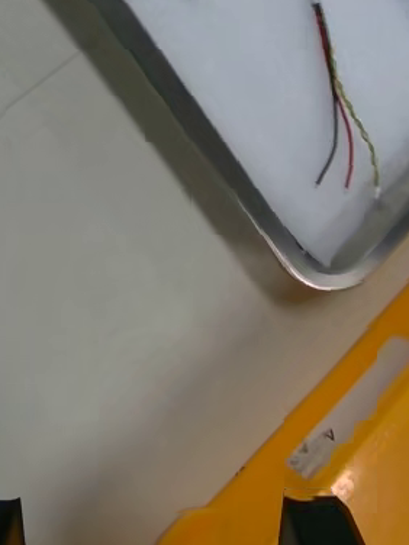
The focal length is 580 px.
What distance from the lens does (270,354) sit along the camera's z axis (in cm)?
32.1

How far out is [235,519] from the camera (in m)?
0.30

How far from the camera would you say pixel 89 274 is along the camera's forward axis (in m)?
0.26

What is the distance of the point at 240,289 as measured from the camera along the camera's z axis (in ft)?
1.00

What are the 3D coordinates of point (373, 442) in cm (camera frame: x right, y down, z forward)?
(7.6, 7.7, 27.2)

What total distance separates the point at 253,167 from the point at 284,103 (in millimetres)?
39

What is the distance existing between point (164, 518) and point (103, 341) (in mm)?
106

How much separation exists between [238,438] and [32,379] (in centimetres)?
12.2

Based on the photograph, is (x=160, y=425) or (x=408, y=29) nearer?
(x=160, y=425)

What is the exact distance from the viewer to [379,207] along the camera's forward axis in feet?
1.10

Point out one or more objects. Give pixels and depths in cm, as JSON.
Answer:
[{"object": "yellow bin", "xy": [402, 538], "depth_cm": 38.2}]

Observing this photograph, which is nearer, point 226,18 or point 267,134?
point 226,18

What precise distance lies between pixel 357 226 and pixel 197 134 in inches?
4.83

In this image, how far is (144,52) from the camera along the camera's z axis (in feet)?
0.80

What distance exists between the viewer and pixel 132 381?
0.911 ft

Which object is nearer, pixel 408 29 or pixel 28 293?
pixel 28 293

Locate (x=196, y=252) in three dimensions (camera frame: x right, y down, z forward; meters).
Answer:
(-0.004, -0.010, 0.290)

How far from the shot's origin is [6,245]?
9.54 inches
